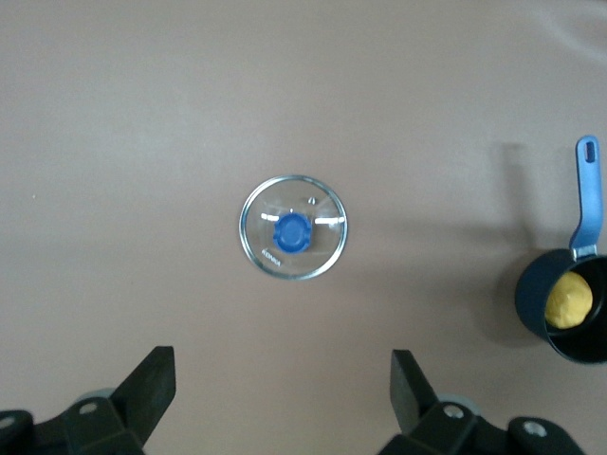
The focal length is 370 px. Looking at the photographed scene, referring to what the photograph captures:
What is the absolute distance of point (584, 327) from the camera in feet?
2.003

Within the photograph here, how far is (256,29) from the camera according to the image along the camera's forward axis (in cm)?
55.7

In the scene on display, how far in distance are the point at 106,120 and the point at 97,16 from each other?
153 millimetres

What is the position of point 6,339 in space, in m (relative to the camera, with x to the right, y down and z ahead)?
(-0.506, 0.183, 0.615)

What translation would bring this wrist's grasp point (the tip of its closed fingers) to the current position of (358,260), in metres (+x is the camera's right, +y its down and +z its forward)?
(0.095, -0.015, 0.443)

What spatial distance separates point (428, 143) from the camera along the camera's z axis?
58.4 cm

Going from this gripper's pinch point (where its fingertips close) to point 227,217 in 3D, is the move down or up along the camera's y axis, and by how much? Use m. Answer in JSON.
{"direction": "up", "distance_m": 0.085}

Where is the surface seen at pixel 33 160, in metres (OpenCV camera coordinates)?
(-0.431, -0.112, 0.576)

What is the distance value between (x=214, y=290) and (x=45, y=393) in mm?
351

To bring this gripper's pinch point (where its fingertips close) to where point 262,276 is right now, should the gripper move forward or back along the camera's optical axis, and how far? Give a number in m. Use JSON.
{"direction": "forward", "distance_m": 0.444}

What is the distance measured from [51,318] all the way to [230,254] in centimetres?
32.3

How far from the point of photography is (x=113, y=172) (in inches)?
22.87

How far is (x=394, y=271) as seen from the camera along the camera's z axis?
24.08 inches

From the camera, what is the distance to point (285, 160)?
1.914 ft

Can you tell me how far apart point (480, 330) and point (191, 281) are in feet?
1.634

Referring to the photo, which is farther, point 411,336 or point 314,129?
point 411,336

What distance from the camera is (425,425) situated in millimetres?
99

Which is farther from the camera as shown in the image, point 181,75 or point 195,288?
point 195,288

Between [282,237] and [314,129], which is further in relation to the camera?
[314,129]

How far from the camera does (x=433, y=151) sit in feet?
1.922

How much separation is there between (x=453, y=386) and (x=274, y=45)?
2.102 feet

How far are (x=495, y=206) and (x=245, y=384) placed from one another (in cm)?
51.8

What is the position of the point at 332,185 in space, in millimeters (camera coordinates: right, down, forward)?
(42, -74, 590)

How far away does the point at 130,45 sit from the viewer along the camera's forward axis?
1.825ft

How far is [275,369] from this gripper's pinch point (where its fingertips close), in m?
0.499
